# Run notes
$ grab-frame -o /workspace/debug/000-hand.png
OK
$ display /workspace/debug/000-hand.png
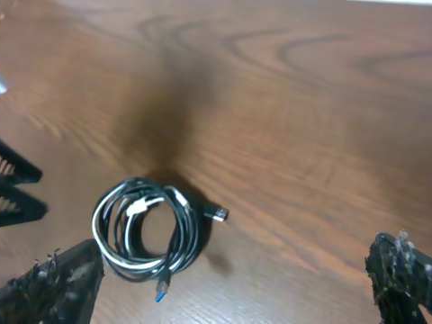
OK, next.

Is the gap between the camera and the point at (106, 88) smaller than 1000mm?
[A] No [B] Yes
[B] Yes
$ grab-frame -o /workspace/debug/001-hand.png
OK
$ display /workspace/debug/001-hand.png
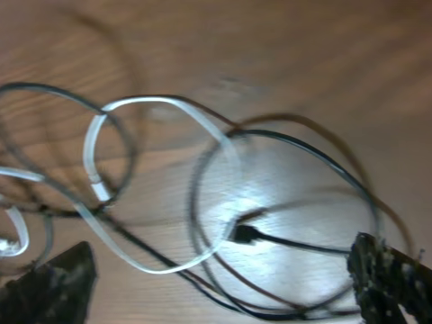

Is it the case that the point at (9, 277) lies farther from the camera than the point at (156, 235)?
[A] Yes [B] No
[A] Yes
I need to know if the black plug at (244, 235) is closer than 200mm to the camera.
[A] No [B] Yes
[A] No
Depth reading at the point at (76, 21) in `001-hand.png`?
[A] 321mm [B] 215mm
[B] 215mm
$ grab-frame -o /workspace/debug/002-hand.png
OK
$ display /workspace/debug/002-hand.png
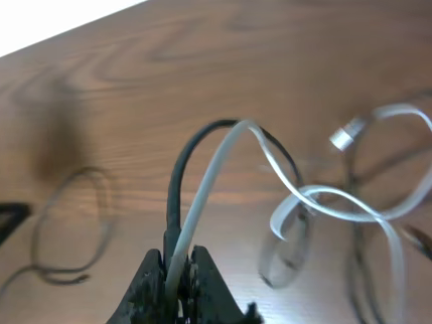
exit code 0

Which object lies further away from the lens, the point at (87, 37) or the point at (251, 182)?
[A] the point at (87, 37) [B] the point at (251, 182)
[A] the point at (87, 37)
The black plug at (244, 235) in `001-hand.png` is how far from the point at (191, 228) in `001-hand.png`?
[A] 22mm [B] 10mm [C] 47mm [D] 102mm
[C] 47mm
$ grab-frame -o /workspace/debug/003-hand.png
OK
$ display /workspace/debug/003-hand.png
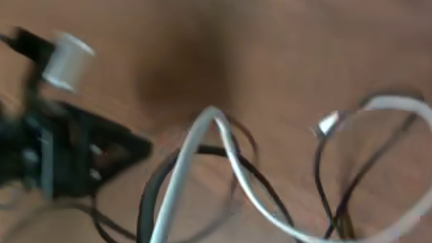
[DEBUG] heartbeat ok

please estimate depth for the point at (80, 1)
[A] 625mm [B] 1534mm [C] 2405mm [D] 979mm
[A] 625mm
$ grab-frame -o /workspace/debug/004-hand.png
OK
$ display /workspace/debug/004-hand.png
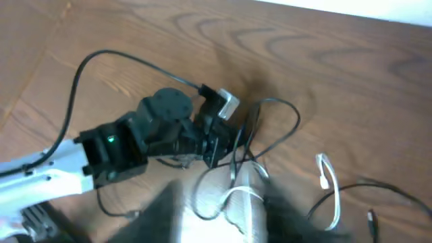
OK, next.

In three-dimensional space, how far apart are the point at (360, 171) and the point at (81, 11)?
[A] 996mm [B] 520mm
[A] 996mm
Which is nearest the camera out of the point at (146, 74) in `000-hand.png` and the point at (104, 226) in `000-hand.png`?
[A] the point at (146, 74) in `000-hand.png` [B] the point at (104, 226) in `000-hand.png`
[B] the point at (104, 226) in `000-hand.png`
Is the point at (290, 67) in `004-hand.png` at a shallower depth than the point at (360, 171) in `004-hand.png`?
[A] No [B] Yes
[A] No
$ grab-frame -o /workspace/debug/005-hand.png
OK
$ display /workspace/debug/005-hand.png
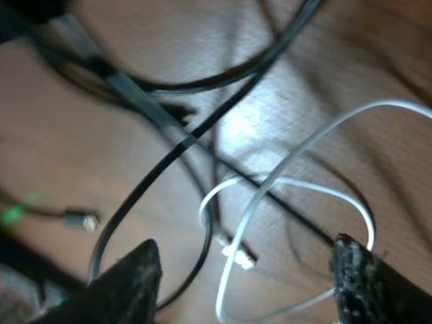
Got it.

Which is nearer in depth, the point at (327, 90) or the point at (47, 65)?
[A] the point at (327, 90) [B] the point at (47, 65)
[A] the point at (327, 90)
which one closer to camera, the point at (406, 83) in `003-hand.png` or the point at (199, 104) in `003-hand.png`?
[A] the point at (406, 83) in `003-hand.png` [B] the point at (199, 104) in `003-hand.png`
[A] the point at (406, 83) in `003-hand.png`
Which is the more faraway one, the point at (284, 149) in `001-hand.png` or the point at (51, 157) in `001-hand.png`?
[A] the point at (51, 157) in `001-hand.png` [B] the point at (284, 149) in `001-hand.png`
[A] the point at (51, 157) in `001-hand.png`
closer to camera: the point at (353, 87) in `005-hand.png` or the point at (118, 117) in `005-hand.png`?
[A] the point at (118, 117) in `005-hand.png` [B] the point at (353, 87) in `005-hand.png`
[B] the point at (353, 87) in `005-hand.png`
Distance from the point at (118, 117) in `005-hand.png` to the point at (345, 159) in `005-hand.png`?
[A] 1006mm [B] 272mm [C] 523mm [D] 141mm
[D] 141mm
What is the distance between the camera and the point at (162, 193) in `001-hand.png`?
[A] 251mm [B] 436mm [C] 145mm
[A] 251mm
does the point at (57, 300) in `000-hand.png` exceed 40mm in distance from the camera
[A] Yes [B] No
[A] Yes
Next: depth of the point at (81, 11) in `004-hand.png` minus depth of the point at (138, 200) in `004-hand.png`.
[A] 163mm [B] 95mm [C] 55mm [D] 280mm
[D] 280mm
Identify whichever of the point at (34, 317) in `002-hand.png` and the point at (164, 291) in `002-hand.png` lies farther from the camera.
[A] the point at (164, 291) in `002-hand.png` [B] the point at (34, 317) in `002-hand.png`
[B] the point at (34, 317) in `002-hand.png`
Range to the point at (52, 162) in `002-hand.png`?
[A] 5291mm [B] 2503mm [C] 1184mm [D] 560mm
[D] 560mm
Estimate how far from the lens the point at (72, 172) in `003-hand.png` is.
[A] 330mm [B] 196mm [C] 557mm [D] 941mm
[A] 330mm
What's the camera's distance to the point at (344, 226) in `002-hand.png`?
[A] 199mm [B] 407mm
[B] 407mm
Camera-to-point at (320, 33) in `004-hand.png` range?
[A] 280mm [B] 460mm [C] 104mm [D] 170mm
[B] 460mm
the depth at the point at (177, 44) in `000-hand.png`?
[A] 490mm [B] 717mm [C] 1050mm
[A] 490mm
